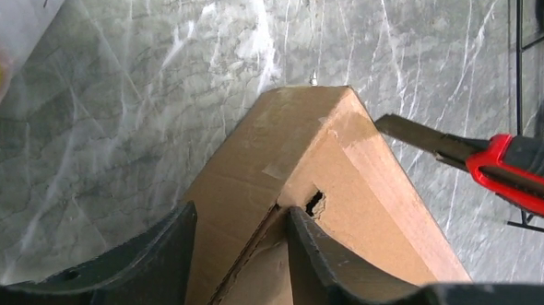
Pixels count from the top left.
Query: Compared with the jaws, is the red-and-black knife located at (509, 159) on the left or the right?
Result: right
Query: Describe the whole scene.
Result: A brown cardboard box with a small torn hole sits on a grey, marble-patterned surface, with dark gripper fingers at its near end. A red and black utility knife with its blade out is to the right, near some thin black wire or rods. Part of a pale, shiny item shows in the top left corner.
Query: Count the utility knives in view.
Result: There is one utility knife.
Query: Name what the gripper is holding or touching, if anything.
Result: A cardboard box
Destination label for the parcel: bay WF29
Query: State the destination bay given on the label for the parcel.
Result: The parcel's destination is bay WF29.
